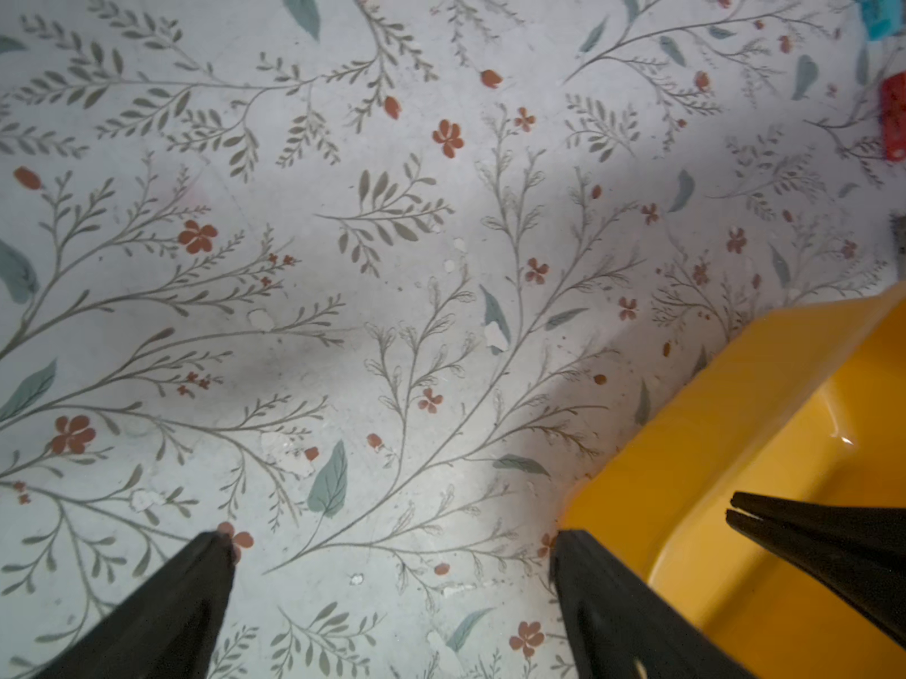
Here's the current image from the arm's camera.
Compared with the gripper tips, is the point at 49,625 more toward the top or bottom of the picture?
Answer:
bottom
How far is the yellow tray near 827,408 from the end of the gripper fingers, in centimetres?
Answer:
34.3
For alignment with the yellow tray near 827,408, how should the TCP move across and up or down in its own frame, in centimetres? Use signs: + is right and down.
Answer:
(29.5, 7.6)
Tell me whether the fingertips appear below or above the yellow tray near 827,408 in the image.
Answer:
below
